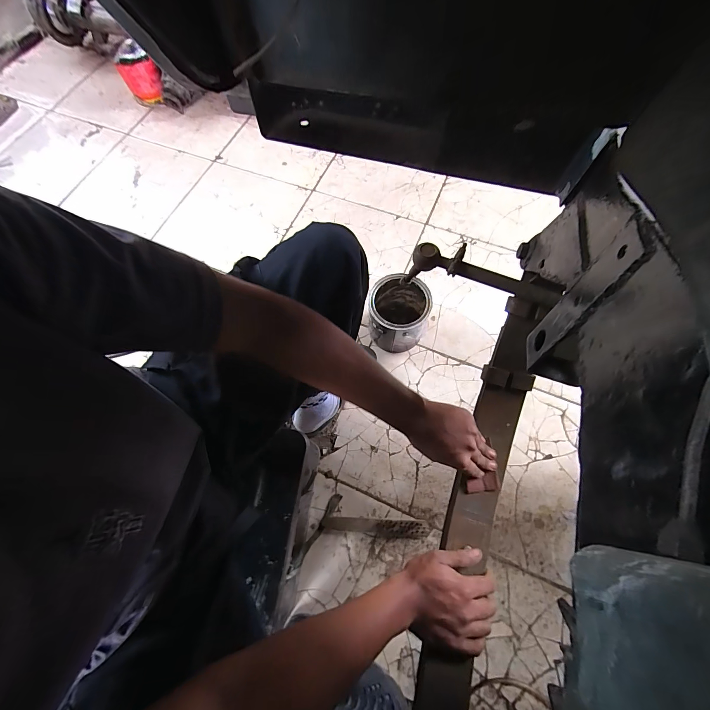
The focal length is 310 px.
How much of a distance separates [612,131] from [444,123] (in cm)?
16.5

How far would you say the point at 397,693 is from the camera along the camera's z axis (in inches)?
23.19

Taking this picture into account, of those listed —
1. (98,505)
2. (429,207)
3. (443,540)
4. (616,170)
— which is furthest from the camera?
(429,207)

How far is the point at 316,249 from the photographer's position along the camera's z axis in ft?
1.34

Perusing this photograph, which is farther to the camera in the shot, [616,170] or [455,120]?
[455,120]

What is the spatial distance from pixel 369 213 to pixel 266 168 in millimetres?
416

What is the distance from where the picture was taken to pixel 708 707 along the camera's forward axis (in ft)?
0.22

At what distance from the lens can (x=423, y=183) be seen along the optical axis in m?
1.08

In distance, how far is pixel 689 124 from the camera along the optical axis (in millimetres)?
202

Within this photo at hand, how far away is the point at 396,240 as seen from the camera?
100.1cm

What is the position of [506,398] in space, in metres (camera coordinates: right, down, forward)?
(0.242, 0.070, 0.501)

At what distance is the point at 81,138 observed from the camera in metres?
1.14

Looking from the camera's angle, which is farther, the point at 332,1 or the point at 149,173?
the point at 149,173

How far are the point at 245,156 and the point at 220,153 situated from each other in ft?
0.28

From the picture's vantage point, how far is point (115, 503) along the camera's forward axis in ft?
0.88

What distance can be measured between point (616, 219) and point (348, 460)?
0.66 meters

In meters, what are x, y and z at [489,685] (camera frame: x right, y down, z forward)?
(0.261, 0.643, 0.610)

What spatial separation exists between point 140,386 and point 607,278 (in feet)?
1.33

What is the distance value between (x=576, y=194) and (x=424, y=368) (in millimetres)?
543

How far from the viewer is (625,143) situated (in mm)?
273

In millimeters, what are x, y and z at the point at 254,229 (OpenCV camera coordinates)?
(-338, -425, 1062)

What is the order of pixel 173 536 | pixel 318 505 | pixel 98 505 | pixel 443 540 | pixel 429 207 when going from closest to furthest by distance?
pixel 98 505
pixel 173 536
pixel 443 540
pixel 318 505
pixel 429 207

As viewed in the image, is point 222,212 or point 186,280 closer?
point 186,280
